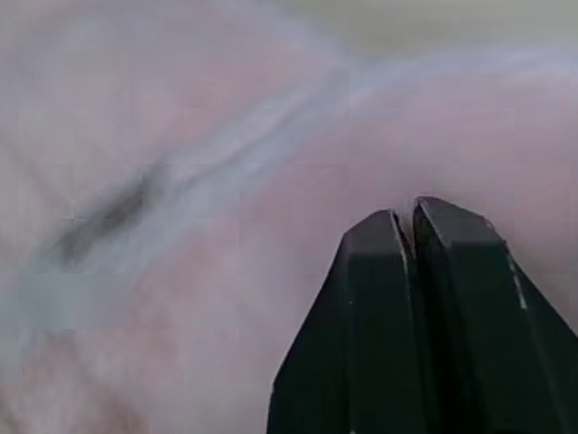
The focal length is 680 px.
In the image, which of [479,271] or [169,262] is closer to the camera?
[479,271]

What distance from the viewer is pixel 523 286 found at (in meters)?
0.070

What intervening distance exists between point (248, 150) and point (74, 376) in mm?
43

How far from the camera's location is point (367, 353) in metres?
0.065

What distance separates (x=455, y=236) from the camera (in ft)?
0.256

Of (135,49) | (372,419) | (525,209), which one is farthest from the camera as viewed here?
(135,49)

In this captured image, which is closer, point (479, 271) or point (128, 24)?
point (479, 271)

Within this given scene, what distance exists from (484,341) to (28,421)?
63mm

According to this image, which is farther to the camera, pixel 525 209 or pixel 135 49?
pixel 135 49

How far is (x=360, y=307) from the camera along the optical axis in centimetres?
7.0

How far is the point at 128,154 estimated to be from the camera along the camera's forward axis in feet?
0.387

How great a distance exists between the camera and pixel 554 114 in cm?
9.9

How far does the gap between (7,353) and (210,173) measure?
0.040 m

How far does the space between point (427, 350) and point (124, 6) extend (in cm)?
10.5

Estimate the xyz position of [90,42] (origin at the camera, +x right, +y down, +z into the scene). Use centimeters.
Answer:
(-4.0, -3.5, 13.8)

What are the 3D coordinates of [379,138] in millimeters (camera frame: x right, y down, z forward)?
(14, -12, 104)

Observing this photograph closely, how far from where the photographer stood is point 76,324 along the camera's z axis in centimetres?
10.2

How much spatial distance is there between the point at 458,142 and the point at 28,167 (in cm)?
7.4

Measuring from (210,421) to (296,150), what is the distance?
1.67 inches

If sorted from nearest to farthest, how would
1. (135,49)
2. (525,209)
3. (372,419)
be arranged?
(372,419), (525,209), (135,49)

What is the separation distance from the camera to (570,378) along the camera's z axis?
6.2 cm

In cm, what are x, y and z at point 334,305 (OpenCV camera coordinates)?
(0.5, 1.0, 7.4)

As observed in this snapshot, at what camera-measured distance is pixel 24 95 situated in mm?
132
